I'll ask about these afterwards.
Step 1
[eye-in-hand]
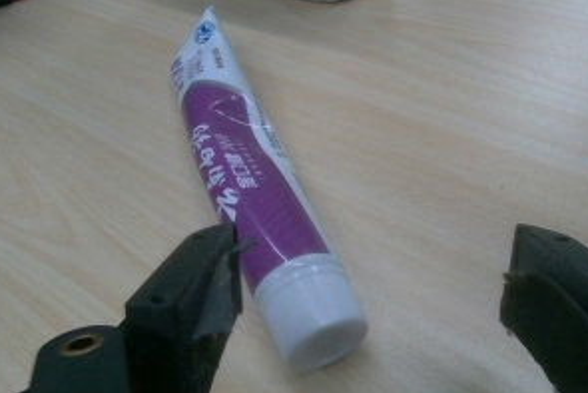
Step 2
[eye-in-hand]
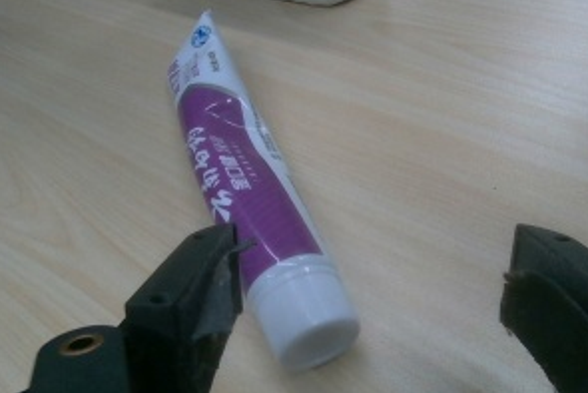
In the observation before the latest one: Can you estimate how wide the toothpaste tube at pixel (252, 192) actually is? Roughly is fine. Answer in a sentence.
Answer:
Edge to edge, the toothpaste tube at pixel (252, 192) spans 32 mm.
